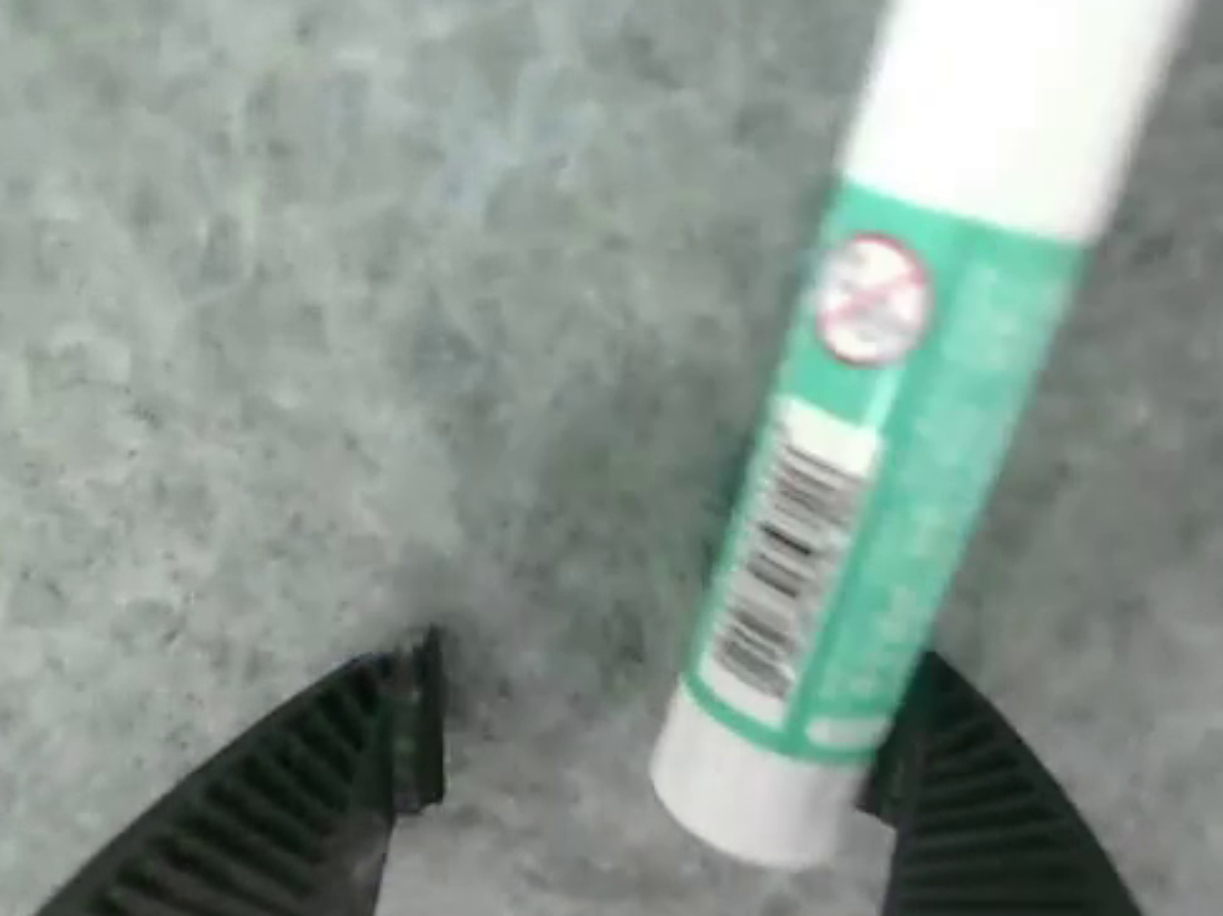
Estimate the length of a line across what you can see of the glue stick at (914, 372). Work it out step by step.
Real size ≈ 2.0 cm
Endpoints: (788, 330), (1022, 408)
Size in pixels = √((1022 − 788)² + (408 − 330)²) = 247 px
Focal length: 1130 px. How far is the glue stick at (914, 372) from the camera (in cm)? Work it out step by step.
Distance from the camera = focal length × real size / size in pixels = 1130 × 2.0 / 247 = 9.1 cm
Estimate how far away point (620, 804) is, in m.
0.128
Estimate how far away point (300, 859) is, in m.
0.094
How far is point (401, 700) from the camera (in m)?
0.110
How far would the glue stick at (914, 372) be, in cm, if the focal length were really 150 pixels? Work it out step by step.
Distance from the camera = focal length × real size / size in pixels = 150 × 2.0 / 247 = 1.2 cm
